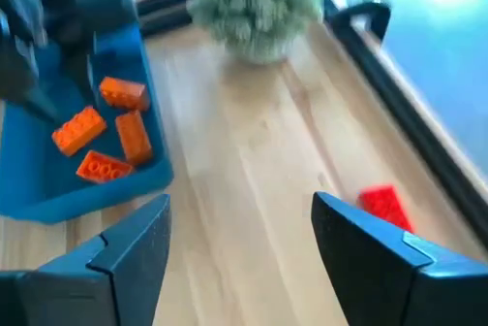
Seen from the wrist camera, if the arm fetches the orange brick at 130,126 and brings it back to the gripper's starting point, is the trip back a move to the left? -> no
On a mirror-reversed display of this view, which side of the orange studded block at 85,126 would the fuzzy green plant at 255,11 show up on, left or right? -> left
In the camera view, is neither 'the gripper is right of the orange brick at 130,126' nor 'the orange brick at 130,126 is left of the gripper' false? -> yes
